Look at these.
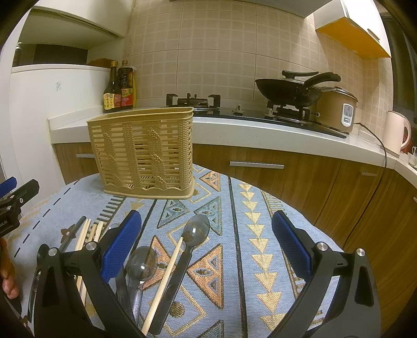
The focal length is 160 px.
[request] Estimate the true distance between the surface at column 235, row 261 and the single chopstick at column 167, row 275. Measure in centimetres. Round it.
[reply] 8
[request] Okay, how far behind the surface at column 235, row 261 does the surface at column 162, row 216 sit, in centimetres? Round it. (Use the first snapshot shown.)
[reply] 7
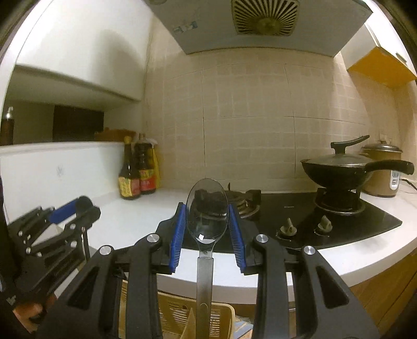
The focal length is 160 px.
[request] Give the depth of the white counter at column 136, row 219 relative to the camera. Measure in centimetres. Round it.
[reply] 44
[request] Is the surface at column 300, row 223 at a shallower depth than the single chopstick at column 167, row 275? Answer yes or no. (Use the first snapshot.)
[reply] No
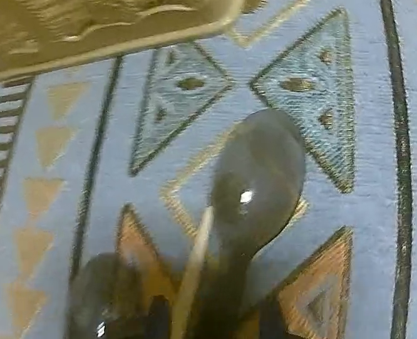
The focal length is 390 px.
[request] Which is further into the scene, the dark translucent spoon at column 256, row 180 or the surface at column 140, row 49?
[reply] surface at column 140, row 49
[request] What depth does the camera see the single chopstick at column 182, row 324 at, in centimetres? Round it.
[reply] 14
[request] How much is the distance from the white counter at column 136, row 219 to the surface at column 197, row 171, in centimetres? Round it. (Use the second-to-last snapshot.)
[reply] 43
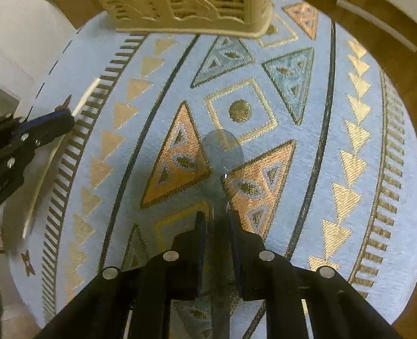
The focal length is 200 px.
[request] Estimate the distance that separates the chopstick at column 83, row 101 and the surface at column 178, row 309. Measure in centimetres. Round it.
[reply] 21
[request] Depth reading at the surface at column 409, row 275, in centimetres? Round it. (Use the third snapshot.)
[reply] 12
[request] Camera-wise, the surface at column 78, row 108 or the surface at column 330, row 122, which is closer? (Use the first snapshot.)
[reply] surface at column 78, row 108
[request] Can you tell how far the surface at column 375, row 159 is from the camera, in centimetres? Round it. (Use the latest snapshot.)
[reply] 12
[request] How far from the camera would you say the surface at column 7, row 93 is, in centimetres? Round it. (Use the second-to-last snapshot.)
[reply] 22
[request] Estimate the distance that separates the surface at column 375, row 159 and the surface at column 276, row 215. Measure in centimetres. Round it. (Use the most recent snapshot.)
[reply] 10
